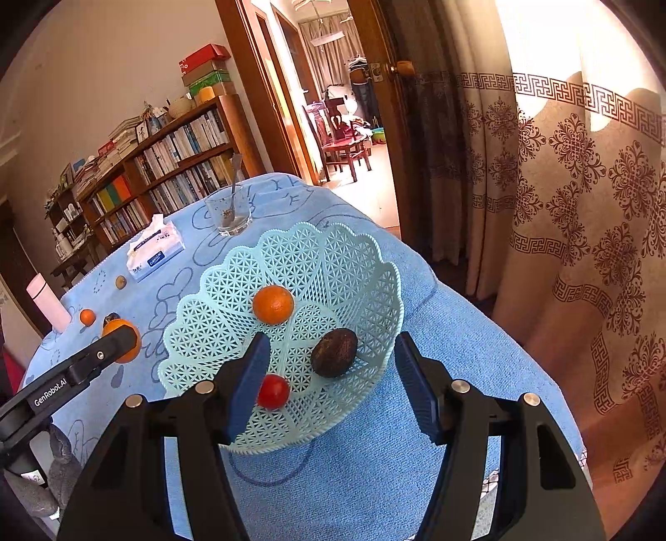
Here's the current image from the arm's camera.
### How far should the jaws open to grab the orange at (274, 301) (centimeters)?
I'd put it at 3.9 cm.

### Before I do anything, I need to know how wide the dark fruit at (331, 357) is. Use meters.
Just about 0.040 m.

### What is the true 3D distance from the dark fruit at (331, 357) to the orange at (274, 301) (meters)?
Close to 0.083 m.

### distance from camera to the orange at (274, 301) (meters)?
About 0.227 m from the camera.

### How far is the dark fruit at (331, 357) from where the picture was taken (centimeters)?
Somewhere near 17.0 cm.

